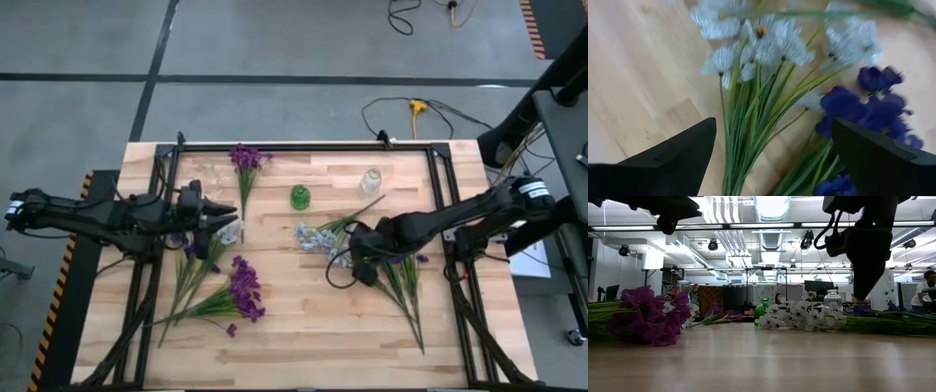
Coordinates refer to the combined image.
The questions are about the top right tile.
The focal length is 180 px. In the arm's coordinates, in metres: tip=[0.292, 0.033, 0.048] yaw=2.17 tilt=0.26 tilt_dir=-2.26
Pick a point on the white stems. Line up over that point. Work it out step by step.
White stems: pixel (751, 103)
Going straight down, the gripper lands at: (776, 112)
Error right in the picture ≈ -0.022 m
Error up in the picture ≈ 0.007 m
Picture right, in the arm's axes = (cos(yaw), sin(yaw)) = (cos(2.17), sin(2.17)) = (-0.564, 0.826)
Picture up, in the arm's axes = (-sin(yaw), cos(yaw)) = (-0.826, -0.564)
Move = error right × picture right + error up × picture up = -0.022 × (-0.564, 0.826) + 0.007 × (-0.826, -0.564) = (0.007, -0.022) m
New position = tip + move = (0.292, 0.033) + (0.007, -0.022) = (0.299, 0.011) m
Distance to move = √(0.007² + (-0.022)²) = 0.023 m
Lined up before the move (within 0.02 m)? 0.023 ≥ 0.02, so no
